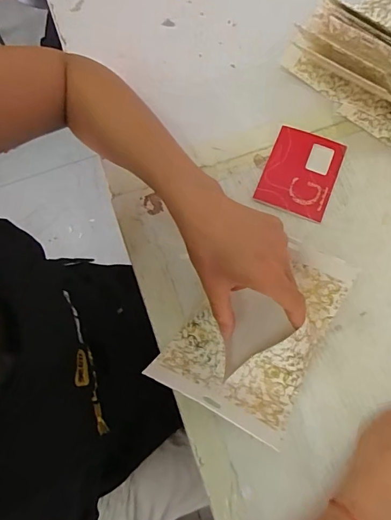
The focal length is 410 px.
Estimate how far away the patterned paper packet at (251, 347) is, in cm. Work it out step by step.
Opposite edges: (310, 246), (212, 412)
Actual size ≈ 18.0 cm
Apparent size = sqrt((310 - 212)^2 + (412 - 246)^2) = 193 px
Distance = focal length * actual size / apparent size = 410 * 18.0 / 193 = 38.2 cm
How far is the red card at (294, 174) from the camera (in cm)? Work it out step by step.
Opposite edges: (313, 134), (286, 211)
Actual size ≈ 9.2 cm
Apparent size = sqrt((313 - 286)^2 + (211 - 134)^2) = 82 px
Distance = focal length * actual size / apparent size = 410 * 9.2 / 82 = 46.0 cm
